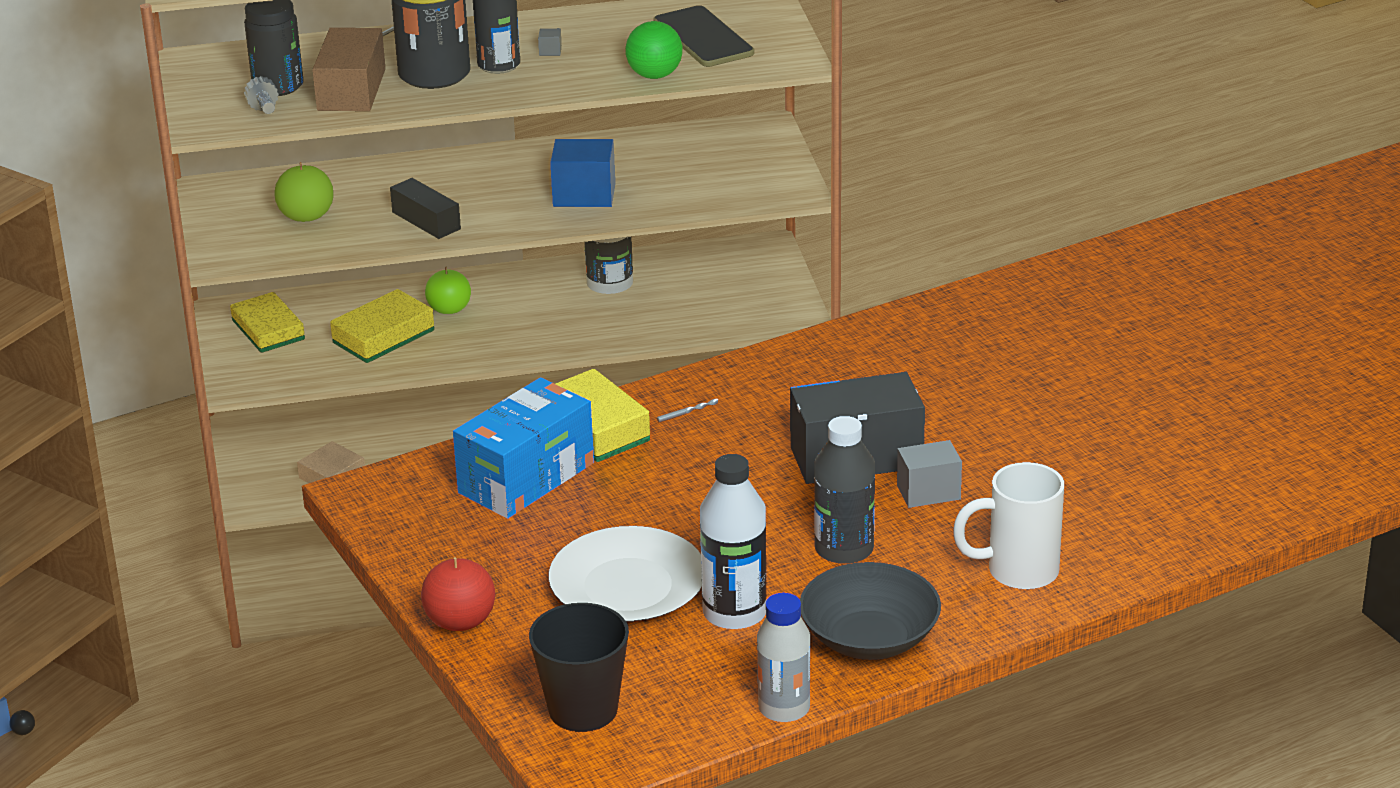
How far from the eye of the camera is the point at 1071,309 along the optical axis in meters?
3.03

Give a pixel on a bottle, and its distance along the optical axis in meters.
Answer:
(783, 660), 2.433 meters

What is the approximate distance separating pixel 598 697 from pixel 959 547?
38.8 cm

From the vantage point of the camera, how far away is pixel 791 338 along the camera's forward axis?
9.818 feet

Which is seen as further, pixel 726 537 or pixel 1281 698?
pixel 1281 698

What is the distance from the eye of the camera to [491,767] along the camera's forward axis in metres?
3.52

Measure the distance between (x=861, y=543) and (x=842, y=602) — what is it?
0.08 metres

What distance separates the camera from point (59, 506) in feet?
11.40

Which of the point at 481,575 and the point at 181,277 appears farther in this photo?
the point at 181,277

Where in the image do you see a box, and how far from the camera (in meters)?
[523, 447], 2.711 meters

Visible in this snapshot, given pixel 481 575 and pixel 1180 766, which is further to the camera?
pixel 1180 766

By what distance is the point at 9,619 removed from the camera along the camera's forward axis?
3.53 metres

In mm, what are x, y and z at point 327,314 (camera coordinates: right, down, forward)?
(-486, -104, 3714)

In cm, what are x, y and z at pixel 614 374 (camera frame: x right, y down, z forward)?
(-11.8, -2.7, 391.4)

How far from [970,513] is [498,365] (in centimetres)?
113.3

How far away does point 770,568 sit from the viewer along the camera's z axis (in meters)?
2.66

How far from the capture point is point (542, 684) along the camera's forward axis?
2455 millimetres

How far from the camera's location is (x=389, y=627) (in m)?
3.76

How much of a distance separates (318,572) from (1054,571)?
1.49 meters
